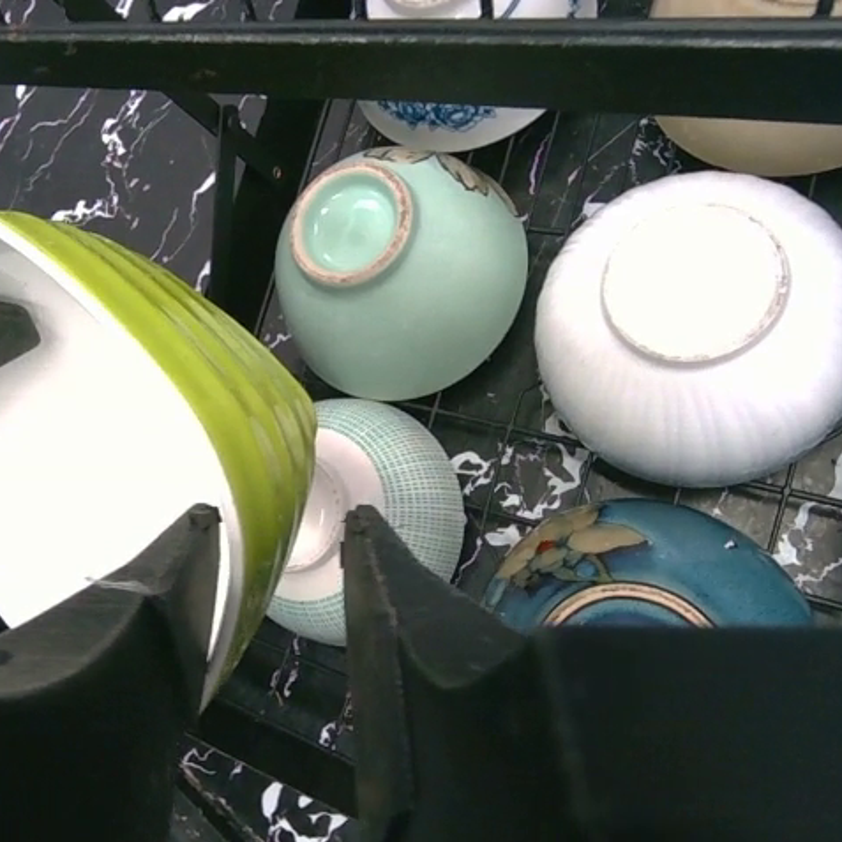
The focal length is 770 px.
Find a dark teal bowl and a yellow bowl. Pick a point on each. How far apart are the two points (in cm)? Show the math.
Dark teal bowl: at (625, 563), depth ~ 24.3 cm
Yellow bowl: at (32, 489), depth ~ 18.9 cm
Difference in the image plane ~ 17.1 cm
Depth difference = 24.3 - 18.9 = 5.4 cm
Total distance = sqrt(difference in the image plane**2 + depth difference**2) = sqrt(17.1**2 + 5.4**2) = 17.9 cm
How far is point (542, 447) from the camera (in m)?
0.35
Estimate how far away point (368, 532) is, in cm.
12.4
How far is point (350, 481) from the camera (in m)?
0.30
